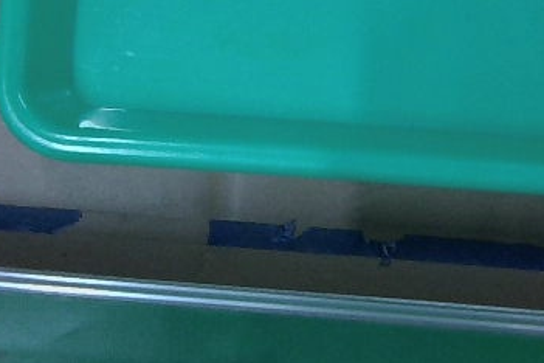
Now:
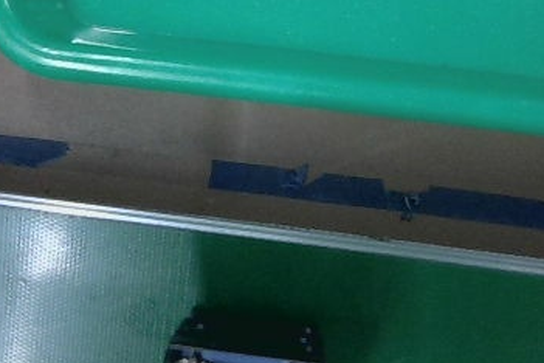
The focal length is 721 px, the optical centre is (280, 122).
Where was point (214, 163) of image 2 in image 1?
[212, 223]
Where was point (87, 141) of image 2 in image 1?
[97, 209]
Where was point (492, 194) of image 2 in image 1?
[460, 239]
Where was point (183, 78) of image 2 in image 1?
[181, 156]
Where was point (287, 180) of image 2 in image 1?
[278, 235]
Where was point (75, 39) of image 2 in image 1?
[82, 122]
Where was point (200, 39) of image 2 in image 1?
[194, 113]
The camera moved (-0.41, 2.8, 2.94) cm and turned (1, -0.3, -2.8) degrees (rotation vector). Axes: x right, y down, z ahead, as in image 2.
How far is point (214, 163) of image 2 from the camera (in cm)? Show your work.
Match in image 1: (212, 223)
Lens distortion: small
Corrected for the turn = (212, 223) rotated by (-1, 0.3, 2.8) degrees = (210, 232)
Parallax in y = 232 − 163 = 69 px
Pixels from centre = 232 − 122 = 110 px
Depth = (focal length × move down − pixels from centre × move ahead) ÷ parallax = (721 × 2.8 − 110 × 2.94) ÷ 69 = (2018.8 − 323.4) ÷ 69 = 1695.4 ÷ 69 = 24.6 cm
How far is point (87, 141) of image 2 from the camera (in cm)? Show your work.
Match in image 1: (97, 209)
Lens distortion: small
Corrected for the turn = (97, 209) rotated by (-1, 0.3, 2.8) degrees = (96, 213)
Parallax in y = 213 − 141 = 72 px
Pixels from centre = 213 − 122 = 91 px
Depth = (focal length × move down − pixels from centre × move ahead) ÷ parallax = (721 × 2.8 − 91 × 2.94) ÷ 72 = (2018.8 − 267.54) ÷ 72 = 1751.26 ÷ 72 = 24.3 cm
